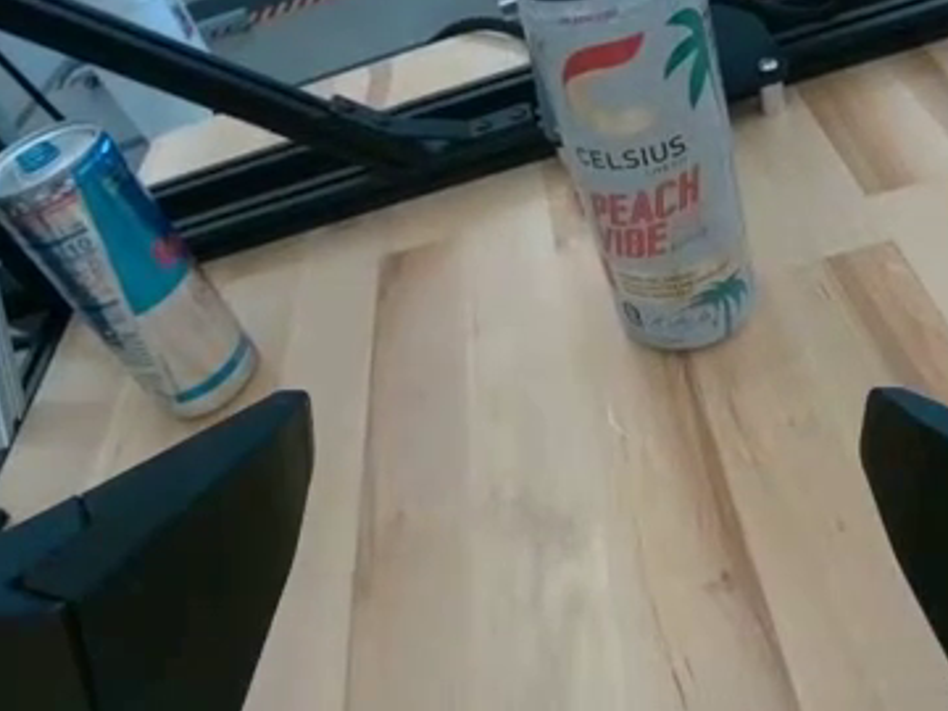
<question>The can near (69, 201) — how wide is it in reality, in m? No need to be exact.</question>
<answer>about 0.05 metres</answer>
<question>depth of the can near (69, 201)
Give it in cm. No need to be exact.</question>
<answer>about 32 centimetres</answer>
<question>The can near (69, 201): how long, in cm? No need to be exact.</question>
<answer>about 14 centimetres</answer>
